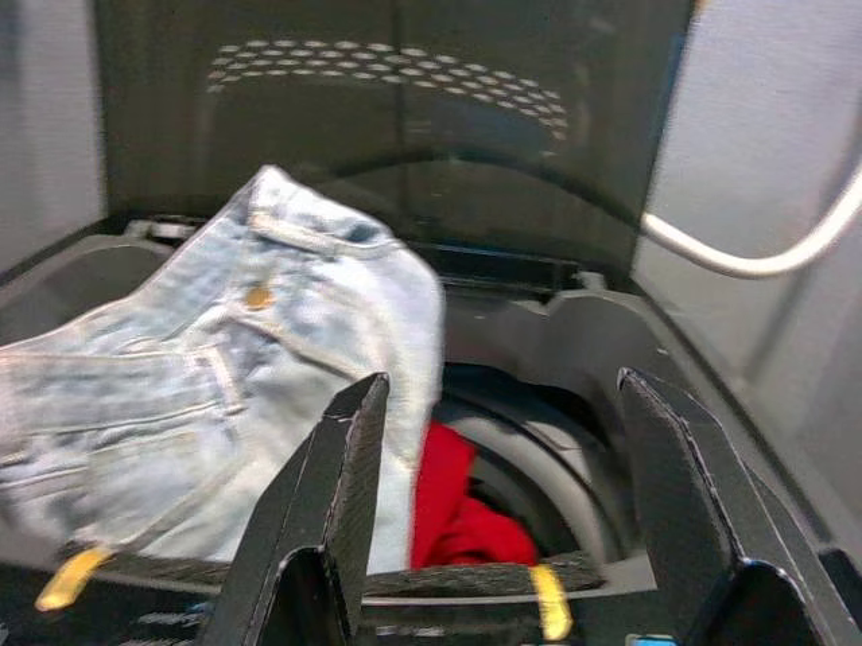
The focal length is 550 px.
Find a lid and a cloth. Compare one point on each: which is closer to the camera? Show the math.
Lid: at (492, 127), depth ≈ 42.5 cm
Cloth: at (154, 413), depth ≈ 30.9 cm
Depths: 30.9 < 42.5
Closer to the camera: cloth
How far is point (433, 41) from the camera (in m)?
0.40
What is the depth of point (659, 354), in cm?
37.4
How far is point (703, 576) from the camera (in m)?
0.07
